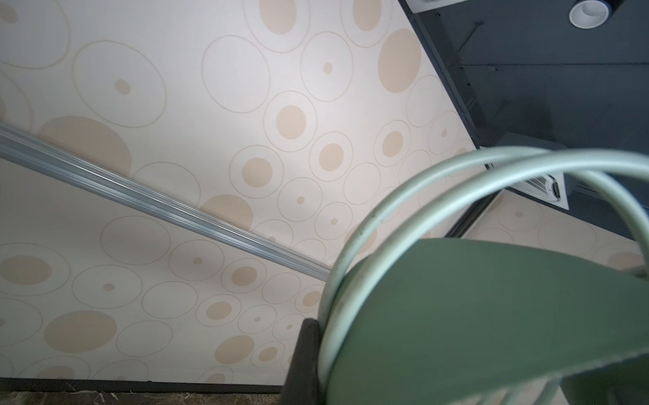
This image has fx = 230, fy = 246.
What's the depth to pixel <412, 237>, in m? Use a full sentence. From where the picture was taken, pixel <412, 237> is about 0.063 meters away.
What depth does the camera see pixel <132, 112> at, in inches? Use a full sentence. From where the picture was taken, pixel <132, 112> is about 13.2 inches away.
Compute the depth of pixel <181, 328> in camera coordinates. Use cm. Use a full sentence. The estimated depth of pixel <181, 328> from the camera is 54.1 centimeters.
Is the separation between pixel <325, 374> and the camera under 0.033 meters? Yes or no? no
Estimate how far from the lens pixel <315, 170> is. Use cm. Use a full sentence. The distance between the lens and pixel <315, 170> is 49.5 centimeters.
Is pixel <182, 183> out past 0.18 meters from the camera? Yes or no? yes
